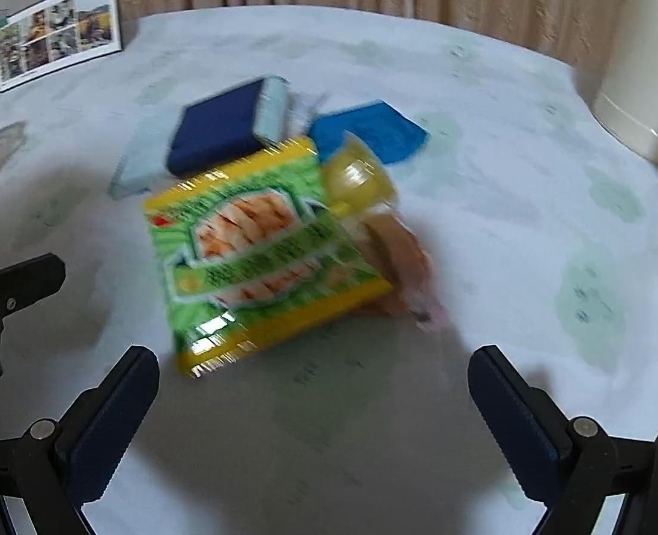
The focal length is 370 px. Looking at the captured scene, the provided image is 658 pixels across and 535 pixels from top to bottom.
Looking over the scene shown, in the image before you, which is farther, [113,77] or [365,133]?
[113,77]

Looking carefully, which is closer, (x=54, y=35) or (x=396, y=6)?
(x=54, y=35)

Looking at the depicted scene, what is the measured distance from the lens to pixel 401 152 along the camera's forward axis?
22.1 centimetres

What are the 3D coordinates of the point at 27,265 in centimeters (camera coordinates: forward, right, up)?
(11.7, -12.6, -0.2)

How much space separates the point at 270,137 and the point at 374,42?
0.32 metres

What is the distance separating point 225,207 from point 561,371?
0.543 feet

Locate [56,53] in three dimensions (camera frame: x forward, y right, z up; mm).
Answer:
(419, -462, 355)

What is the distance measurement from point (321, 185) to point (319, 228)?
0.087 feet

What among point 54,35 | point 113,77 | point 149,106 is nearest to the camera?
point 149,106

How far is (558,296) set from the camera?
0.16 metres

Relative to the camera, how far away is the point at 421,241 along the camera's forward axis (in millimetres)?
183

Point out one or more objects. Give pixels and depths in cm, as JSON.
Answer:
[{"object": "brown wrapped snack", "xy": [400, 267], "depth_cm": 14.6}, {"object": "yellow jelly cup", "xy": [358, 180], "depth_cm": 17.4}, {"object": "blue packet", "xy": [376, 131], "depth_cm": 21.6}, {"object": "green peanut bag", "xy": [256, 255], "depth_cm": 14.6}, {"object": "clipped photo card", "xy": [57, 32], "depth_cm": 39.9}]

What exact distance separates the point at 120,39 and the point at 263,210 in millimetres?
536

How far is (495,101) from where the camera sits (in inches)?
11.52

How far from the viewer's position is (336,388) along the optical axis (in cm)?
13.5

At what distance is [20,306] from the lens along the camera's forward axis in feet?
0.35

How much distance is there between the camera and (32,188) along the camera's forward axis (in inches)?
8.66

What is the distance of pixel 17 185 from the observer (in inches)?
8.84
